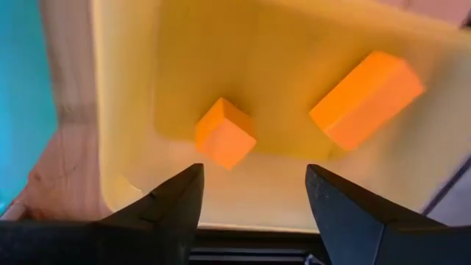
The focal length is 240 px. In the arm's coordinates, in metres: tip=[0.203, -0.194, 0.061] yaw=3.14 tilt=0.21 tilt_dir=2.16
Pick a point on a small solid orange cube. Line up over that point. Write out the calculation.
Small solid orange cube: pixel (224, 134)
Spot straight below the gripper: (242, 120)
Offset right in the picture ≈ -0.013 m
Offset up in the picture ≈ -0.007 m
Picture right, in the arm's axes = (cos(yaw), sin(yaw)) = (cos(3.14), sin(3.14)) = (-1.000, 0.002)
Picture up, in the arm's axes = (-sin(yaw), cos(yaw)) = (-0.002, -1.000)
Move = offset right × picture right + offset up × picture up = -0.013 × (-1.000, 0.002) + (-0.007) × (-0.002, -1.000) = (0.013, 0.007) m
Target = tip + move = (0.203, -0.194) + (0.013, 0.007) = (0.216, -0.187) m
Length of the move = √(0.013² + 0.007²) = 0.015 m
Lined up before the move (within 0.02 m)? 0.015 < 0.02, so yes
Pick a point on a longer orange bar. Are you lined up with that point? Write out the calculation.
Longer orange bar: pixel (366, 99)
Spot straight below the gripper: (242, 120)
Offset right in the picture ≈ 0.077 m
Offset up in the picture ≈ 0.015 m
Picture right, in the arm's axes = (cos(yaw), sin(yaw)) = (cos(3.14), sin(3.14)) = (-1.000, 0.002)
Picture up, in the arm's axes = (-sin(yaw), cos(yaw)) = (-0.002, -1.000)
Move = offset right × picture right + offset up × picture up = 0.077 × (-1.000, 0.002) + 0.015 × (-0.002, -1.000) = (-0.077, -0.015) m
Target = tip + move = (0.203, -0.194) + (-0.077, -0.015) = (0.126, -0.209) m
Length of the move = √((-0.077)² + (-0.015)²) = 0.078 m
Lined up (within 0.02 m)? 0.078 ≥ 0.02, so no
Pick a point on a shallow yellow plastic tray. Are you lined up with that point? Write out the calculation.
Shallow yellow plastic tray: pixel (132, 87)
Spot straight below the gripper: (242, 120)
Offset right in the picture ≈ -0.073 m
Offset up in the picture ≈ 0.019 m
Picture right, in the arm's axes = (cos(yaw), sin(yaw)) = (cos(3.14), sin(3.14)) = (-1.000, 0.002)
Picture up, in the arm's axes = (-sin(yaw), cos(yaw)) = (-0.002, -1.000)
Move = offset right × picture right + offset up × picture up = -0.073 × (-1.000, 0.002) + 0.019 × (-0.002, -1.000) = (0.073, -0.019) m
Target = tip + move = (0.203, -0.194) + (0.073, -0.019) = (0.276, -0.213) m
Length of the move = √(0.073² + (-0.019)²) = 0.075 m
Lined up (within 0.02 m)? 0.075 ≥ 0.02, so no
